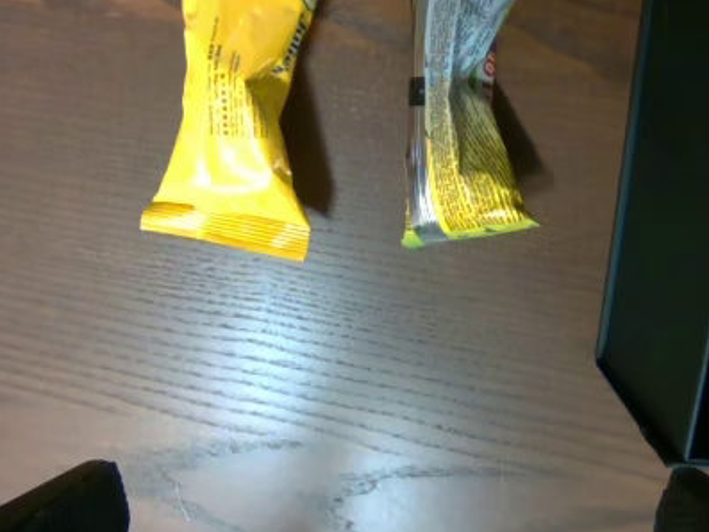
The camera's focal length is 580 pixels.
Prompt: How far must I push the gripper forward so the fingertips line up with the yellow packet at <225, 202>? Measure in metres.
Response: 0.137 m

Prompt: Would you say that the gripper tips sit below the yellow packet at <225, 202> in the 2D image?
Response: yes

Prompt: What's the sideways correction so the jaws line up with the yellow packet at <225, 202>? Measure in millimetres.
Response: left 59 mm

